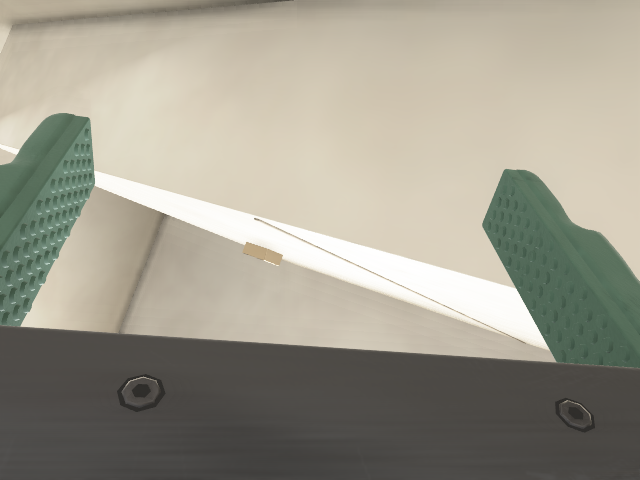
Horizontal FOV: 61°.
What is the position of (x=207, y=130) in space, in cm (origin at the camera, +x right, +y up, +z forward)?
(-16.0, 15.5, 77.7)

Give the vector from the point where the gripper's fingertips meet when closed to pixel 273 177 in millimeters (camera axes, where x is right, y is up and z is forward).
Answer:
(-53, 59, 520)

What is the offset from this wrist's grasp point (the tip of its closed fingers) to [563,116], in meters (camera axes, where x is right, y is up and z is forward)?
(0.218, 0.091, 0.329)

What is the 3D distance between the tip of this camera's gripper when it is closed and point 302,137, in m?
0.52

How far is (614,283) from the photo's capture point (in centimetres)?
11.4

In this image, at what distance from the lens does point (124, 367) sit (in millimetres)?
60

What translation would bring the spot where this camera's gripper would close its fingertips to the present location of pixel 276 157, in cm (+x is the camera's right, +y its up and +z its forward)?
(-4.9, 8.4, 52.7)

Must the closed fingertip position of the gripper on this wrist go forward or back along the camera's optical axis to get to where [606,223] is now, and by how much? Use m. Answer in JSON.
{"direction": "forward", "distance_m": 0.284}

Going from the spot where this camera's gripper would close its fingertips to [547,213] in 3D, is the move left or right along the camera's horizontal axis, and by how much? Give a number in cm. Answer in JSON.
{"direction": "right", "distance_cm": 6.1}

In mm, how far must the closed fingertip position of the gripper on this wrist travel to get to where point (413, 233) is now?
396

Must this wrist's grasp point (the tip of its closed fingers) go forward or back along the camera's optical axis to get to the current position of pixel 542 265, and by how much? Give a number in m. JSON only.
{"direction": "back", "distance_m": 0.022}

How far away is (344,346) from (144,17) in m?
1.40

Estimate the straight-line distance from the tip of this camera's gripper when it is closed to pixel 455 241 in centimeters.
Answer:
37.9

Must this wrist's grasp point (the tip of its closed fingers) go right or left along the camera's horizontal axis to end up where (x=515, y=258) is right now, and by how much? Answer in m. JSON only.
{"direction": "right", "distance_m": 0.056}

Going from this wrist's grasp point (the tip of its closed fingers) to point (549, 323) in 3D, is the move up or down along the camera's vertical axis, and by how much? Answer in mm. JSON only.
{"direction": "down", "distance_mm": 37}

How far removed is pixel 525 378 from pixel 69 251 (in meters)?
2.80

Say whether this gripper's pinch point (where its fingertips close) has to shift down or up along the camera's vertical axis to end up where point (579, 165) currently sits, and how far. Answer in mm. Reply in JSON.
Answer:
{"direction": "up", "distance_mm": 45}

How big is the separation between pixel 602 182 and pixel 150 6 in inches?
31.79

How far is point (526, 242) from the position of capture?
137 mm

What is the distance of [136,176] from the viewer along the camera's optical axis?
85.0 centimetres
